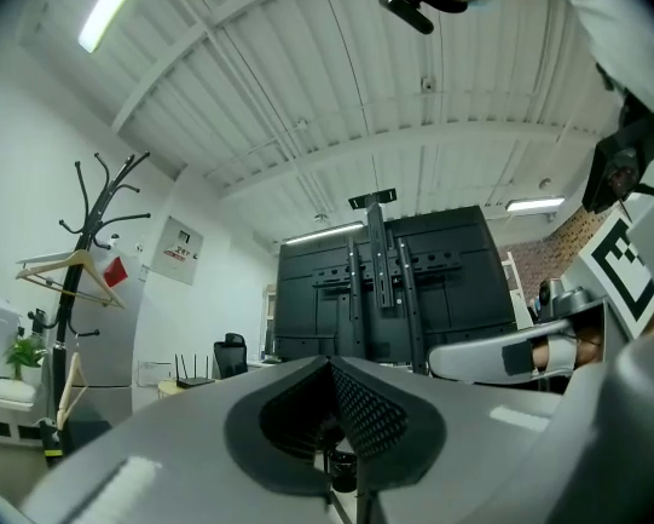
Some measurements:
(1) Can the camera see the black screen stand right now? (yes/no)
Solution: Yes.
